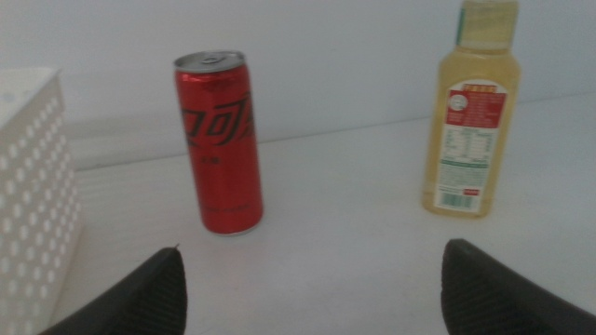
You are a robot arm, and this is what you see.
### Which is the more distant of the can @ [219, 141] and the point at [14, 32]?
The point at [14, 32]

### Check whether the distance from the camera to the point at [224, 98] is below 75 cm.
Yes

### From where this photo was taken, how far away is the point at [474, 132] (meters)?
0.329 m

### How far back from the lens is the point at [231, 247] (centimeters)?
35.6 cm

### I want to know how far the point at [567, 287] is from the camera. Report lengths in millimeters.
299 mm

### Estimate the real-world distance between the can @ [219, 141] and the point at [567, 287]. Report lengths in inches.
10.7 in

